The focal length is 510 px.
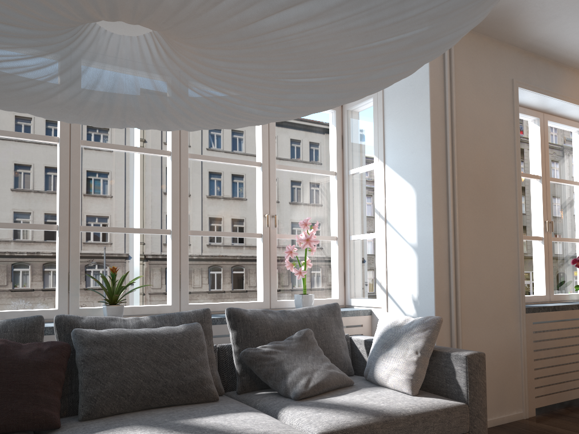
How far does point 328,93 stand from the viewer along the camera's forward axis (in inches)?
45.1

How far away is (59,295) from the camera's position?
9.75ft

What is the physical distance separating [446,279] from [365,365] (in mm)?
788

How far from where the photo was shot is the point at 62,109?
3.93ft

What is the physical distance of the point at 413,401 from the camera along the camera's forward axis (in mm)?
2479

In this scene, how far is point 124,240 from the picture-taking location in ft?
178

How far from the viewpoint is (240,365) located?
2771 mm

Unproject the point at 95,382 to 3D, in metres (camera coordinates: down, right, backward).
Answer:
(0.75, -0.87, -2.22)

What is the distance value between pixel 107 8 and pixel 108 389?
1.90 m

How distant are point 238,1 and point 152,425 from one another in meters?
1.82

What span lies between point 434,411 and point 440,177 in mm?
1598

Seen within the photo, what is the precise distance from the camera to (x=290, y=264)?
373 centimetres

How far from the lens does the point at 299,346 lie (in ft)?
9.30

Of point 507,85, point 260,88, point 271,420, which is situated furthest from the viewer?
point 507,85

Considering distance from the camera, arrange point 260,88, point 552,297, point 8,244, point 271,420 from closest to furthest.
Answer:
point 260,88 → point 271,420 → point 552,297 → point 8,244

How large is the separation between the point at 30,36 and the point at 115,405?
181 cm

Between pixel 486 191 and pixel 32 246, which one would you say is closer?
pixel 486 191

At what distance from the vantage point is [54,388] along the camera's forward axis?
215 cm

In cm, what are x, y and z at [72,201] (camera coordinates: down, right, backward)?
(-9, -131, -307)

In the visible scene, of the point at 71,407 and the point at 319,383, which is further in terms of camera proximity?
the point at 319,383

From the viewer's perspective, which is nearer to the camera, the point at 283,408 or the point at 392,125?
the point at 283,408

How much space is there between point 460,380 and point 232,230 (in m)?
51.1

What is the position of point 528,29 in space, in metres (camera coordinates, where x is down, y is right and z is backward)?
(-1.32, 1.69, -3.68)
